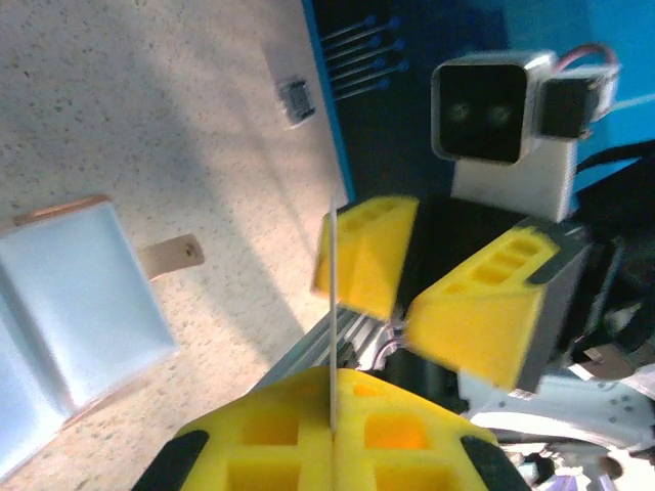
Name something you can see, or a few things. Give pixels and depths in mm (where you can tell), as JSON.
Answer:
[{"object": "card", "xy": [332, 306]}, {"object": "wallet", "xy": [72, 306], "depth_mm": 203}]

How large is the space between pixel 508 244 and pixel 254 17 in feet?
1.502

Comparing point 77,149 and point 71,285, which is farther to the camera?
point 77,149

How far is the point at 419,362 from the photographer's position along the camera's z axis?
1.352ft

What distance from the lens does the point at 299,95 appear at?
0.544 m

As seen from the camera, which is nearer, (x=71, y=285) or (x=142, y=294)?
(x=71, y=285)

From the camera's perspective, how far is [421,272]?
0.195 meters

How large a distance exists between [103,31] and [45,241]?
15.8 cm

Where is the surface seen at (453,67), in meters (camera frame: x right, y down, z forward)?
(0.053, -0.075, 0.167)

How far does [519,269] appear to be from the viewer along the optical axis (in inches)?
4.95

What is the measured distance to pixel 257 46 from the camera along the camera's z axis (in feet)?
1.544

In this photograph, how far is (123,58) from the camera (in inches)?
10.87

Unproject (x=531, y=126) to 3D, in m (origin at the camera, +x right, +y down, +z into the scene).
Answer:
(0.082, -0.048, 0.160)

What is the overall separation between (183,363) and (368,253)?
0.616 feet

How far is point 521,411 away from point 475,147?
12.13 inches

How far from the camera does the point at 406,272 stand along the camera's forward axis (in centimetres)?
18.4

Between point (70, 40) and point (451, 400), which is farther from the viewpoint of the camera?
point (451, 400)

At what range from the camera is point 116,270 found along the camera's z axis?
22.0cm
